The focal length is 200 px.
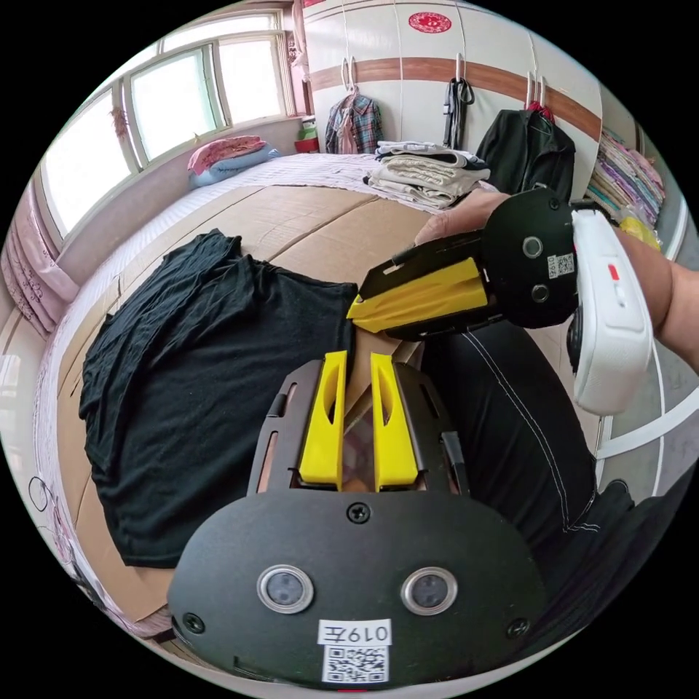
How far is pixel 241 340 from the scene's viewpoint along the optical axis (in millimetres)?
317

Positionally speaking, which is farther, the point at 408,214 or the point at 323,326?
the point at 408,214

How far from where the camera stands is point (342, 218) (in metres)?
0.515

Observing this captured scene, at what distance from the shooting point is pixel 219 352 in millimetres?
309

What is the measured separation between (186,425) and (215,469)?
0.297 ft

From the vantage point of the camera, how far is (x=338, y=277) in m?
0.384

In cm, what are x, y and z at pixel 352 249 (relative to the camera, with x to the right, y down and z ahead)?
(0.0, -23.8, 43.0)

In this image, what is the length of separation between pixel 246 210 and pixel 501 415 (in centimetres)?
104.5

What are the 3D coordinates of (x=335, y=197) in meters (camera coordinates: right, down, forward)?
(-0.060, -0.560, 0.609)

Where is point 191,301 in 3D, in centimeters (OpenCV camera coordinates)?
(-36.6, -12.1, 37.6)

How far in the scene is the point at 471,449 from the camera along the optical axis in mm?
317

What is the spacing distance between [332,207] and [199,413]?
0.667 m

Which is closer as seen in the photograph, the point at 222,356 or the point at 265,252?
the point at 222,356

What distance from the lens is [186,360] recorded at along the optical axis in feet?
1.006

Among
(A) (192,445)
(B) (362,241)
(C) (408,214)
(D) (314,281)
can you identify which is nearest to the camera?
(A) (192,445)

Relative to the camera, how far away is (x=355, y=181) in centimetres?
80.7

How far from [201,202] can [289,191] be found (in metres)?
1.001

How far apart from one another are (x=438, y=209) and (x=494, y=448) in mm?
759

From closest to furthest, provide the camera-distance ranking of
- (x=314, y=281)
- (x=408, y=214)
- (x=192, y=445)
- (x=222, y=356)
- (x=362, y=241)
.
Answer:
1. (x=192, y=445)
2. (x=222, y=356)
3. (x=314, y=281)
4. (x=362, y=241)
5. (x=408, y=214)

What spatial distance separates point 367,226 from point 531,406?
545mm

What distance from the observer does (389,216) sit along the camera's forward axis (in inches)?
20.33

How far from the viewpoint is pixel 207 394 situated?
0.277m

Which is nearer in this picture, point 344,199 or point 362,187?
point 344,199
